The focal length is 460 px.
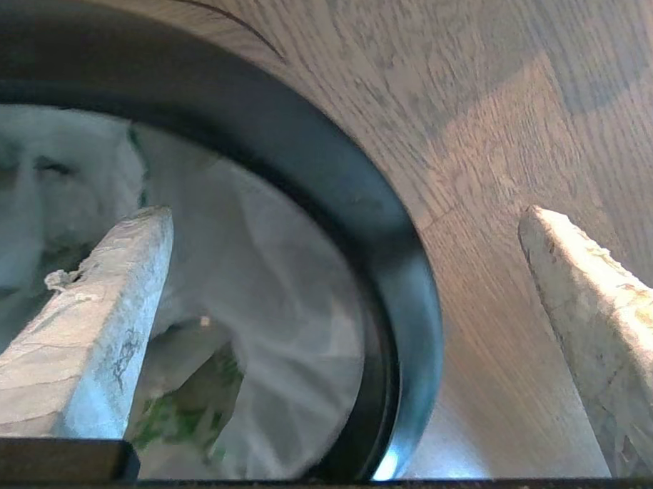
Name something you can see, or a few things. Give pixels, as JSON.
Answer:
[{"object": "bin", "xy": [394, 274]}, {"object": "bag", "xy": [280, 330]}]

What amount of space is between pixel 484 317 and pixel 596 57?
0.996 ft

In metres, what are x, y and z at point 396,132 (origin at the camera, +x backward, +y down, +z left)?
(-0.456, -0.111, -0.068)

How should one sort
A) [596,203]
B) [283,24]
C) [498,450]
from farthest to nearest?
[498,450]
[596,203]
[283,24]

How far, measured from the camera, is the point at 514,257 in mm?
534

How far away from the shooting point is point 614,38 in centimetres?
45.2

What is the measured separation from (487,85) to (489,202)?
122mm

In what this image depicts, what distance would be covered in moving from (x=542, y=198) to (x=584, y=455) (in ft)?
1.490

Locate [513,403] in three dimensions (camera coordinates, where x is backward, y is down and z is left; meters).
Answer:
(-0.636, 0.219, -0.256)

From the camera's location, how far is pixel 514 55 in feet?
1.448

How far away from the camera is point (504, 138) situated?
0.474 metres

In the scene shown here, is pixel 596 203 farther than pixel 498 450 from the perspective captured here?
No

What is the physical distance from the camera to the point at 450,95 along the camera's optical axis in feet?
1.472

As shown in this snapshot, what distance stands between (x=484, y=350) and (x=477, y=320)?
5.1 centimetres

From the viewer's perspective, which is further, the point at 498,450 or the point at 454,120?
the point at 498,450

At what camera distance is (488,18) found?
42.5cm

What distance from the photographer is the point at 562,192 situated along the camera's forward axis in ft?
1.680

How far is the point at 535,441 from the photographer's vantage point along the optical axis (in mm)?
677
